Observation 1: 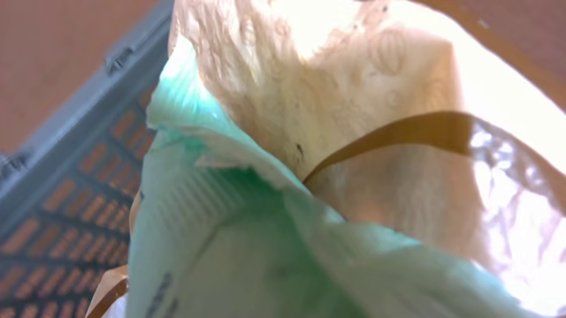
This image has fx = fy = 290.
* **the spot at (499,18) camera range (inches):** 14.0
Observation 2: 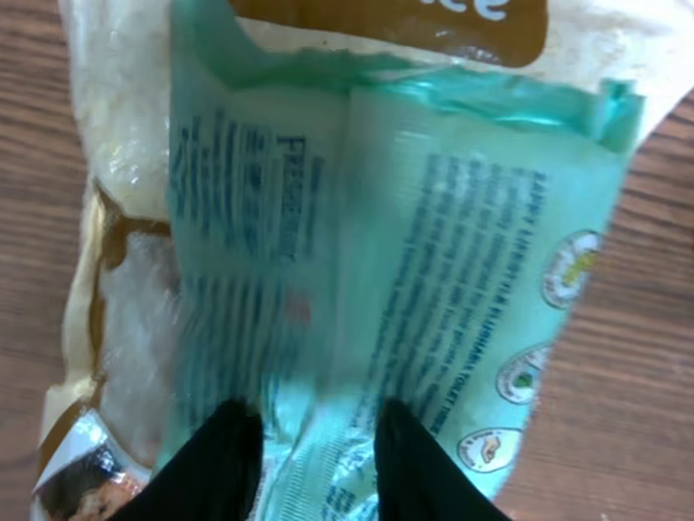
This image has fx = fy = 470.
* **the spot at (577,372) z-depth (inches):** 6.2
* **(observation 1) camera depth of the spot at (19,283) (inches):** 9.0
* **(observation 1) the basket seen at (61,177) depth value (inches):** 8.5
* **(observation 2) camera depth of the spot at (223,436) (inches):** 3.0
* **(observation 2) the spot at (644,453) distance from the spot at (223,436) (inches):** 6.2
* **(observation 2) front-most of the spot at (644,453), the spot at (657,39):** spot at (657,39)
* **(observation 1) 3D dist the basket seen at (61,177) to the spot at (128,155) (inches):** 2.5
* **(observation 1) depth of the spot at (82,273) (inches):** 11.6
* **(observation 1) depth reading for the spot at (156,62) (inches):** 9.6
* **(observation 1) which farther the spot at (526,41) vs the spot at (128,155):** spot at (526,41)
